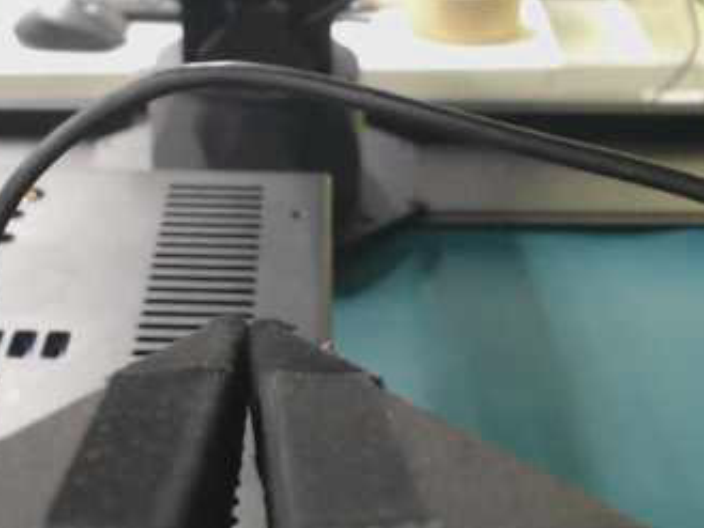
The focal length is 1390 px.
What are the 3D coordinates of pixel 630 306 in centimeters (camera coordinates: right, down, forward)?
(14.9, 2.3, 75.6)

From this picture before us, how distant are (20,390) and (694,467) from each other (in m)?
0.390

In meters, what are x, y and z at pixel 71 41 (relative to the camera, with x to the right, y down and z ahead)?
(-0.218, -0.173, 1.079)

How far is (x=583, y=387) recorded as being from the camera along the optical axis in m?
0.681

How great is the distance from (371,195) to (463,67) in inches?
10.74

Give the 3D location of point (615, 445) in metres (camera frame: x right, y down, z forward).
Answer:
(0.120, 0.083, 0.642)

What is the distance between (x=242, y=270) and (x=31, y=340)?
0.064 m

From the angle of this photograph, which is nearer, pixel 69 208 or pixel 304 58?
pixel 69 208

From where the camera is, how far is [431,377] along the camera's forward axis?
2.226ft

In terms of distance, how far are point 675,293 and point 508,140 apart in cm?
53.5

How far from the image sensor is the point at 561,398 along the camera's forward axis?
0.672 m

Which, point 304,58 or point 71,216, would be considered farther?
point 304,58

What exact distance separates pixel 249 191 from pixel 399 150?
0.484 meters

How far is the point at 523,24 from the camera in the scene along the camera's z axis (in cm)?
116.0

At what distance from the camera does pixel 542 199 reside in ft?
2.824

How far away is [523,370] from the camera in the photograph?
2.267 feet

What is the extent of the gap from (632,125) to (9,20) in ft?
1.622

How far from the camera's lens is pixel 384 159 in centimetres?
88.0

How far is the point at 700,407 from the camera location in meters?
0.674

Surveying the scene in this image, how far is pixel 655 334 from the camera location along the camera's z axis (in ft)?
2.403
